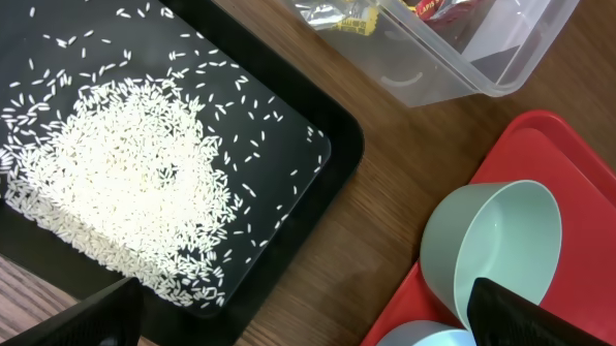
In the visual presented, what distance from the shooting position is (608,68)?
1.126ft

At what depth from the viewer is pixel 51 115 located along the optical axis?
0.708ft

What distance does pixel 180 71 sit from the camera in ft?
0.773

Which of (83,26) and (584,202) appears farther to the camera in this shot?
(584,202)

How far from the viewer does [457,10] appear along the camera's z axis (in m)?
0.243

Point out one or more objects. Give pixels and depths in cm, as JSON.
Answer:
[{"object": "black tray", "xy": [346, 145], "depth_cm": 24.4}]

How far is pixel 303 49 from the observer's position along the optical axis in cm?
26.2

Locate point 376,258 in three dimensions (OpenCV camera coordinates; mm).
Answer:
(57, 71, 276)

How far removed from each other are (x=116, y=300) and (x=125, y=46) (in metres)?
0.201

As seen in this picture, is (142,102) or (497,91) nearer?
(497,91)

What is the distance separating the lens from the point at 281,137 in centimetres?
25.4

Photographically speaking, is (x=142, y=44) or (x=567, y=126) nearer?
(x=142, y=44)

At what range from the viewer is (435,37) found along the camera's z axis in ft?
0.586

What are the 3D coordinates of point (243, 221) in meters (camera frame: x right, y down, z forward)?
(-0.047, 0.036, 0.246)

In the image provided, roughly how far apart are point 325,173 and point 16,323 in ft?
0.747

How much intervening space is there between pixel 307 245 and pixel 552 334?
20.6 centimetres

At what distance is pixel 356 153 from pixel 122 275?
7.04 inches

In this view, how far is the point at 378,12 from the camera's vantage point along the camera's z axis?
20.0cm
